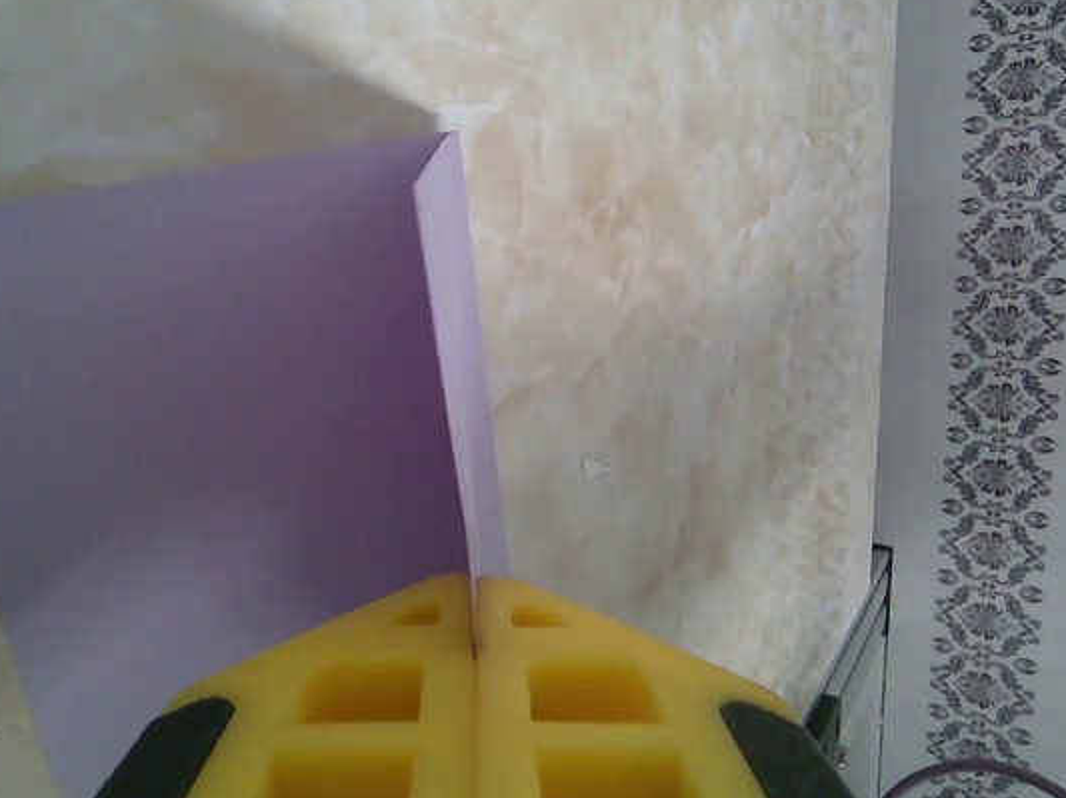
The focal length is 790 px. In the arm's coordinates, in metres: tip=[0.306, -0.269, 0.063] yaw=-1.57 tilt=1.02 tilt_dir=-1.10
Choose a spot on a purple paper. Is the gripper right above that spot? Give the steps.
Purple paper: pixel (209, 429)
Going straight down, the gripper lands at: (223, 542)
Offset right in the image ≈ -0.003 m
Offset up in the image ≈ 0.018 m
Image right, in the arm's axes = (cos(yaw), sin(yaw)) = (cos(-1.57), sin(-1.57)) = (0.001, -1.000)
Image up, in the arm's axes = (-sin(yaw), cos(yaw)) = (1.000, 0.001)
Move = offset right × image right + offset up × image up = -0.003 × (0.001, -1.000) + 0.018 × (1.000, 0.001) = (0.018, 0.003) m
Goal = tip + move = (0.306, -0.269) + (0.018, 0.003) = (0.324, -0.266) m
Distance to move = √(0.018² + 0.003²) = 0.018 m
Lined up (within 0.02 m)? 0.018 < 0.02, so yes
